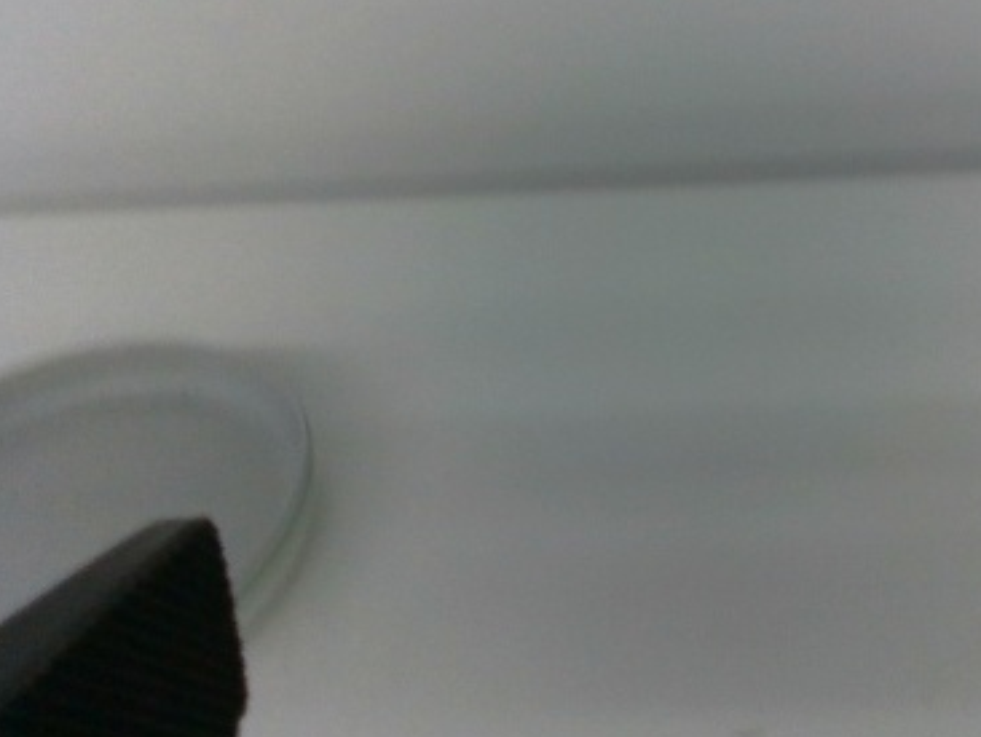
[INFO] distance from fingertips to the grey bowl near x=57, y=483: 0.422 m
